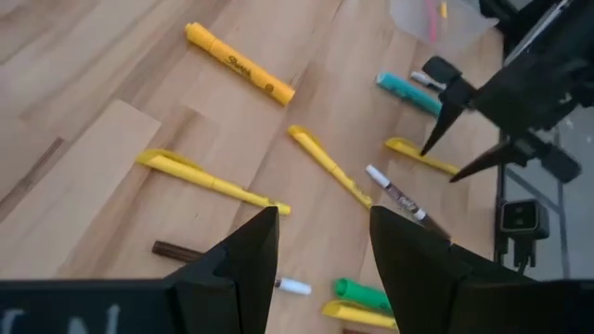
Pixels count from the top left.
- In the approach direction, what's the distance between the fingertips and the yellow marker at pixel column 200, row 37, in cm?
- The along-axis distance from the fingertips to the yellow marker at pixel column 200, row 37 works out to 22 cm.
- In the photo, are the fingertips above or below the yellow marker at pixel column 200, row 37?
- The fingertips appear below the yellow marker at pixel column 200, row 37 in the photo.
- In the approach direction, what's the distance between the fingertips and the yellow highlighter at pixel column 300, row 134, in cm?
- The along-axis distance from the fingertips to the yellow highlighter at pixel column 300, row 134 works out to 20 cm.
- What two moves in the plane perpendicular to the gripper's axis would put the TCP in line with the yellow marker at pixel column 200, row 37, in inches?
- In gripper coordinates, pointing the fingers straight at the yellow marker at pixel column 200, row 37 calls for a shift of 4 in left and 3 in up.
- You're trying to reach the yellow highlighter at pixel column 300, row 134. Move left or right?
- Relative to the gripper, the yellow highlighter at pixel column 300, row 134 is on the left.
